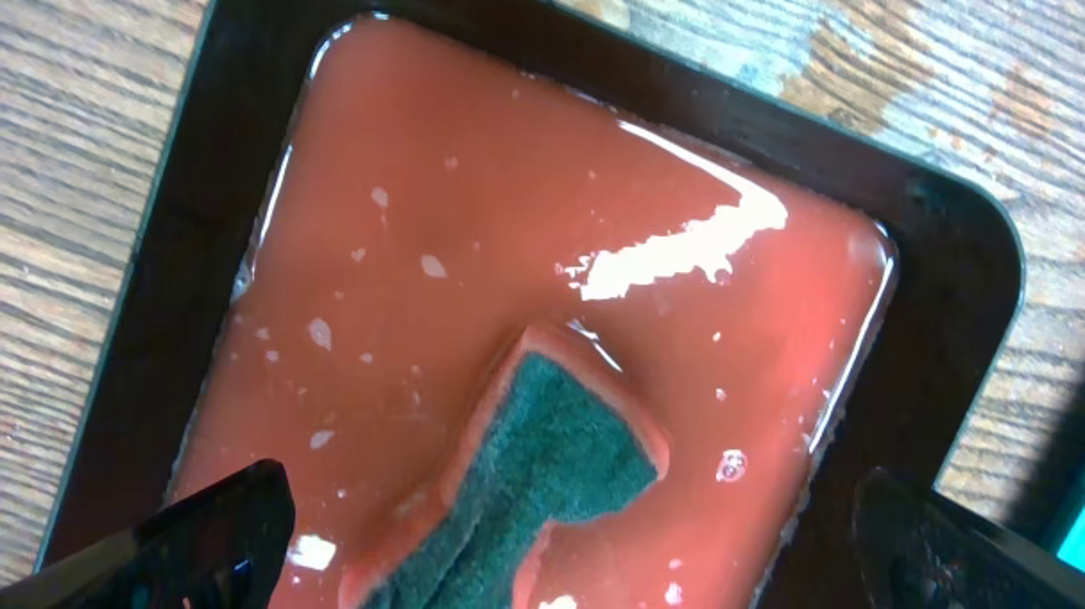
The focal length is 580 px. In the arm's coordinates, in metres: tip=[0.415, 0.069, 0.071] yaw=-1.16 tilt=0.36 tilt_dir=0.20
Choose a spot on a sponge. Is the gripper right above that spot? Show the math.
Sponge: at (563, 445)
Where the gripper would land: (556, 410)
Offset right in the picture ≈ 0.002 m
Offset up in the picture ≈ -0.008 m
Picture right, in the arm's axes = (cos(yaw), sin(yaw)) = (cos(-1.16), sin(-1.16)) = (0.399, -0.917)
Picture up, in the arm's axes = (-sin(yaw), cos(yaw)) = (0.917, 0.399)
Move = offset right × picture right + offset up × picture up = 0.002 × (0.399, -0.917) + (-0.008) × (0.917, 0.399) = (-0.007, -0.005) m
New position = tip + move = (0.415, 0.069) + (-0.007, -0.005) = (0.408, 0.064) m
Distance to move = √((-0.007)² + (-0.005)²) = 0.009 m
Lined up (within 0.02 m)? 0.009 < 0.02, so yes
